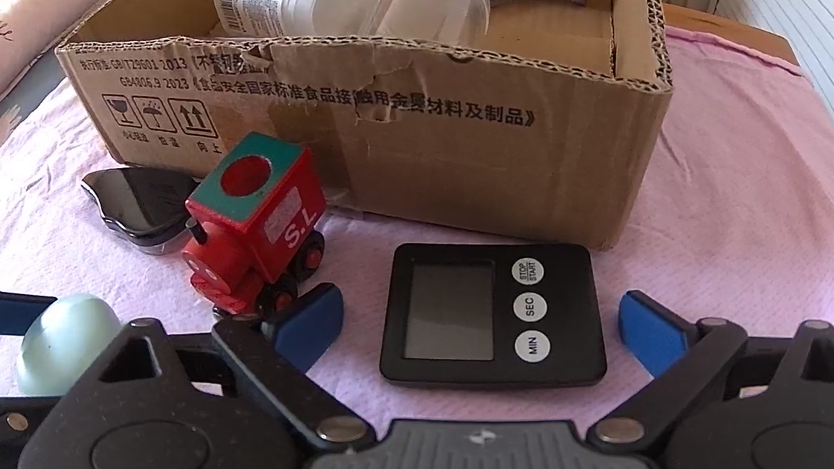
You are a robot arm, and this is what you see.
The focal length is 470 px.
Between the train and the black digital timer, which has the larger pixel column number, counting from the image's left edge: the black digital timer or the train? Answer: the black digital timer
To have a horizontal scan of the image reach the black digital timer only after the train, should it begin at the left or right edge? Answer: left
